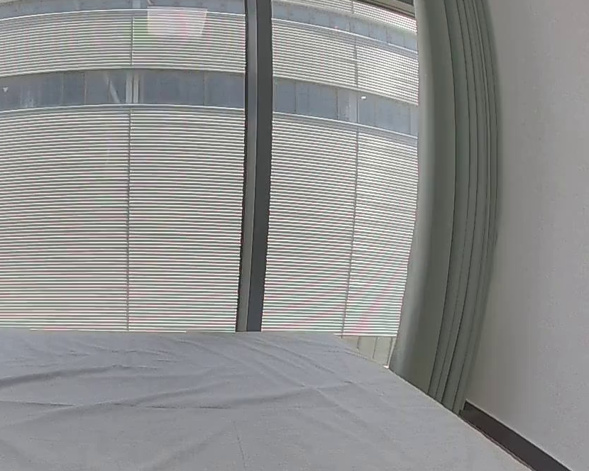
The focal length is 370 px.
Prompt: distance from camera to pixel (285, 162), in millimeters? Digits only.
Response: 1593

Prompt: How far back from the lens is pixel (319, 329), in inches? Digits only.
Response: 64.6

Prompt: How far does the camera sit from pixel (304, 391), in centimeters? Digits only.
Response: 90.8

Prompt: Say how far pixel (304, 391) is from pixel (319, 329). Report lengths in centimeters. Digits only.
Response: 73.7

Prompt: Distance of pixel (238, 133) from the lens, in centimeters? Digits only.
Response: 162.2

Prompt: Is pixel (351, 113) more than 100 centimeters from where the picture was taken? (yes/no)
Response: Yes.

